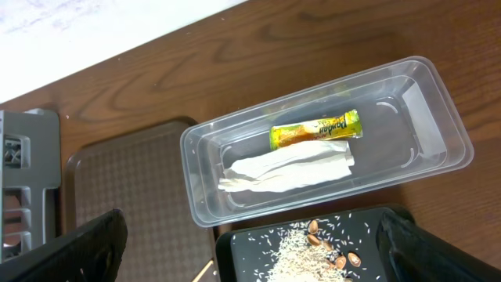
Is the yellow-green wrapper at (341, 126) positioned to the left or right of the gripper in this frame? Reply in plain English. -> The lateral correction needed for the yellow-green wrapper at (341, 126) is to the right.
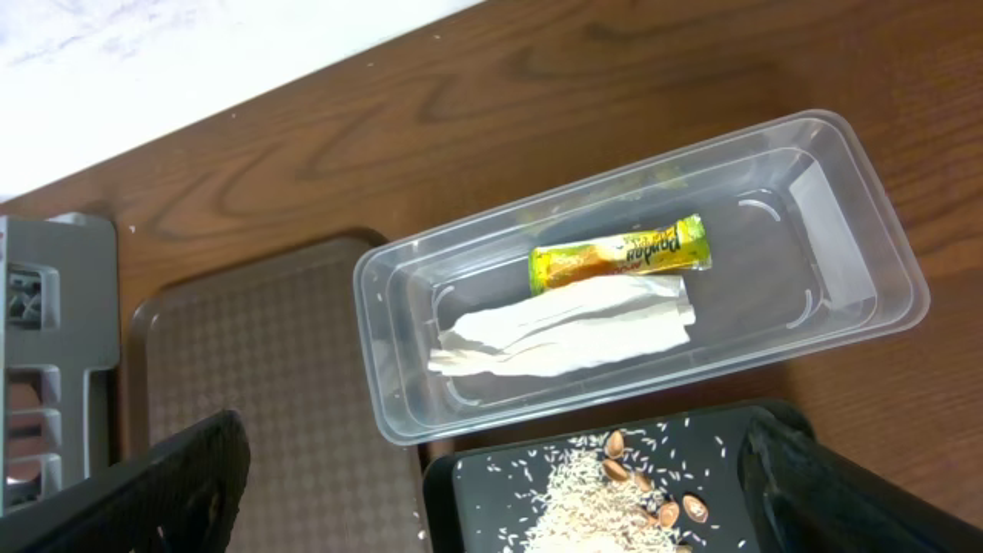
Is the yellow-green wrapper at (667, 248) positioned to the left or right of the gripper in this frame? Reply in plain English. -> The lateral correction needed for the yellow-green wrapper at (667, 248) is to the right.
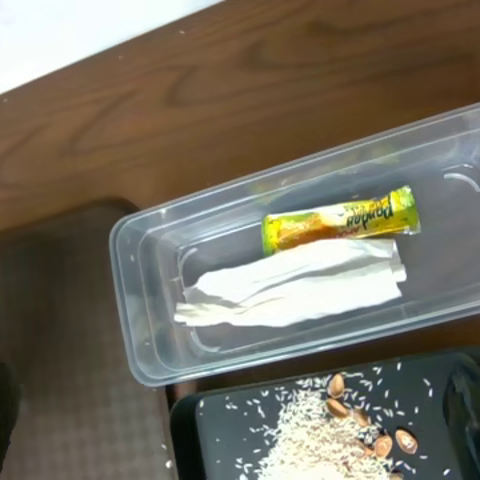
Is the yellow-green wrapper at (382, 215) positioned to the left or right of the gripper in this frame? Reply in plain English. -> The lateral correction needed for the yellow-green wrapper at (382, 215) is to the right.
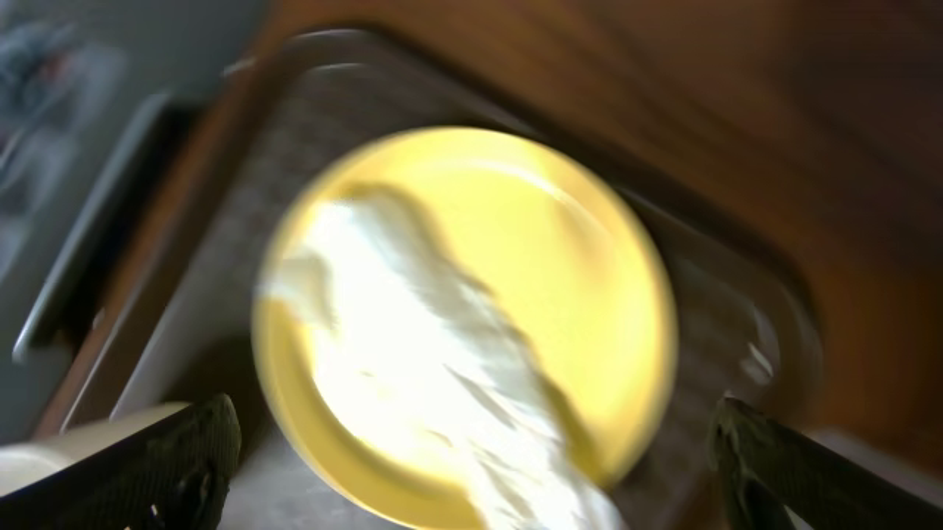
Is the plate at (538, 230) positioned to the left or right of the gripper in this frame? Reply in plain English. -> The lateral correction needed for the plate at (538, 230) is to the right.
